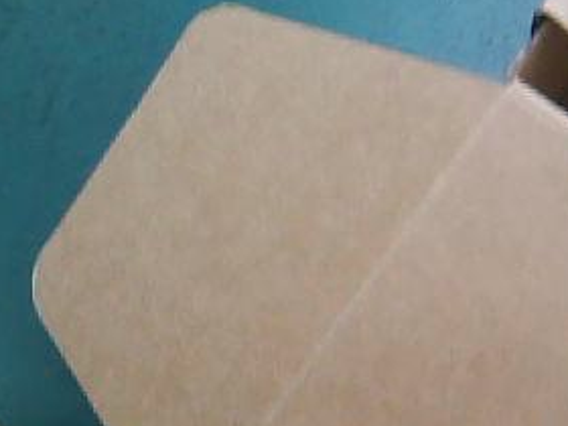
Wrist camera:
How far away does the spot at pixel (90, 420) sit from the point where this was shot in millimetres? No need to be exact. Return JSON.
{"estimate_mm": 376}
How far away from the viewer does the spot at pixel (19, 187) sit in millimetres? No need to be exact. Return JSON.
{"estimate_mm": 406}
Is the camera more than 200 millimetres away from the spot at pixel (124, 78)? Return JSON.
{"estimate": true}
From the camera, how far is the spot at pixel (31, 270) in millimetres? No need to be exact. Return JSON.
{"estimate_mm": 395}
